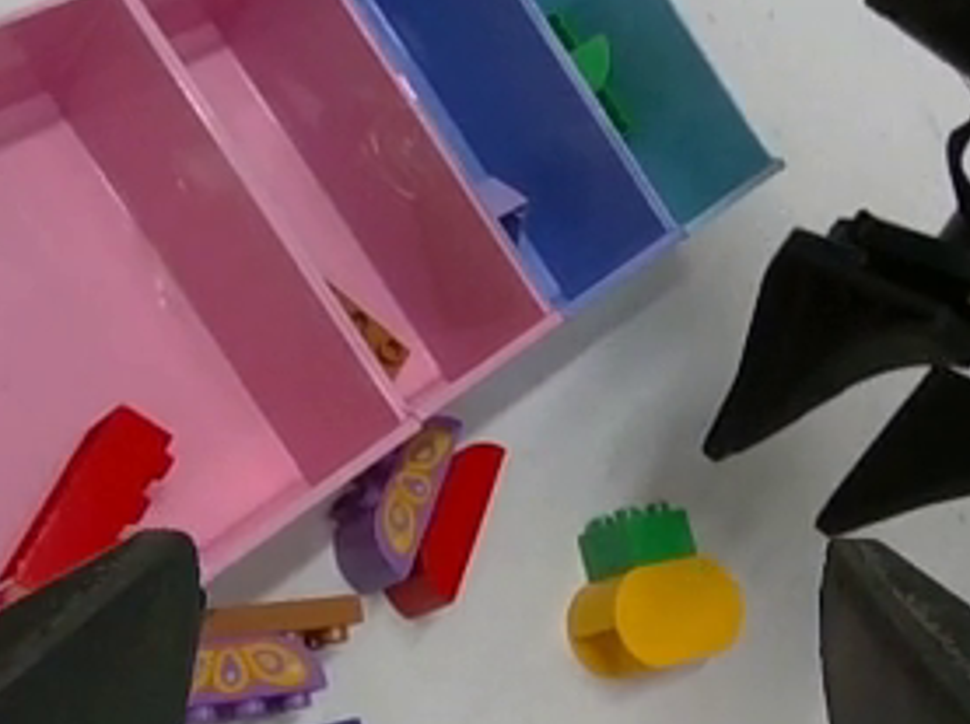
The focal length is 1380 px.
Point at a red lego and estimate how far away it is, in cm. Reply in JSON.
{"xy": [449, 540], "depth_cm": 47.8}
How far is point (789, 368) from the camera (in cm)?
46.5
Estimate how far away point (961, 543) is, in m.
0.685
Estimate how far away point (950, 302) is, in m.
0.433
